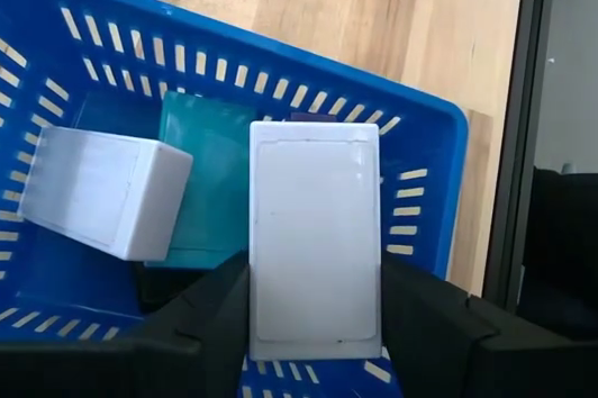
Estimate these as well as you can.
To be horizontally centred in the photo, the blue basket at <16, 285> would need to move right.
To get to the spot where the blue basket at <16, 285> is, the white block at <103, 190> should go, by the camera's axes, 46 mm left, 34 mm down and 28 mm forward.
